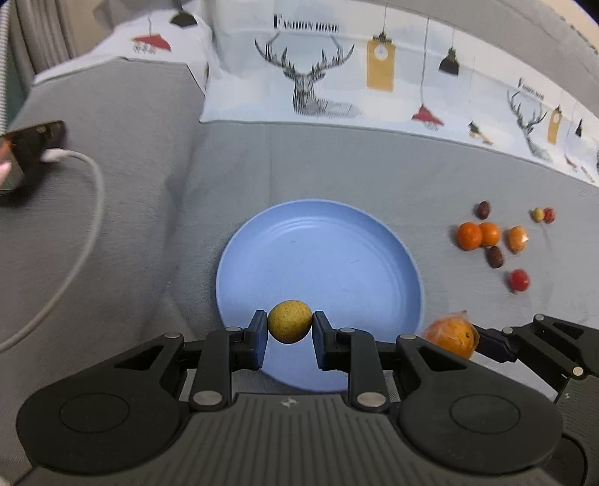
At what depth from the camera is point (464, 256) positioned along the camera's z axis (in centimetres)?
30.8

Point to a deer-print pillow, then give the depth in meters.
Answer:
(373, 82), 0.461 meters

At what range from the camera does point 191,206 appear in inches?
12.23

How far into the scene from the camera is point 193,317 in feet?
0.785

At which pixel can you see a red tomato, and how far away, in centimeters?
(519, 280), 27.3 centimeters

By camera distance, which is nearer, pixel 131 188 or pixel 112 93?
pixel 131 188

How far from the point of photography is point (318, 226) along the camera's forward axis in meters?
0.299

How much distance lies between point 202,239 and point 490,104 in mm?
693

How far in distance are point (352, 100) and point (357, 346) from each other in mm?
500

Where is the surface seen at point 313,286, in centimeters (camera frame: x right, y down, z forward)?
(2.1, 3.6, 26.6)

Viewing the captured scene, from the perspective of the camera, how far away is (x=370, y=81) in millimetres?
460

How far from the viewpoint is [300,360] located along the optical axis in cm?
22.5

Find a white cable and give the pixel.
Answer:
(95, 228)

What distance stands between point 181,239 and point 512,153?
682 millimetres

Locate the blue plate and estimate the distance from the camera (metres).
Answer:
[337,253], 0.286 metres

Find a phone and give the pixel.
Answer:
(21, 157)

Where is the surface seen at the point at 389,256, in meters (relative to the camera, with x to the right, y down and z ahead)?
(0.103, 0.007, 0.283)

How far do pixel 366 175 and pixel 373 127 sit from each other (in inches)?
5.32

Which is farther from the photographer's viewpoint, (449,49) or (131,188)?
(449,49)

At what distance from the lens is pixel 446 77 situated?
449 mm

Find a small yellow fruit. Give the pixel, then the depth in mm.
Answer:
(289, 326), 133 mm

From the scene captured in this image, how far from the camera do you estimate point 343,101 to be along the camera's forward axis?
0.463 m

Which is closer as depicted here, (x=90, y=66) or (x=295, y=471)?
(x=295, y=471)
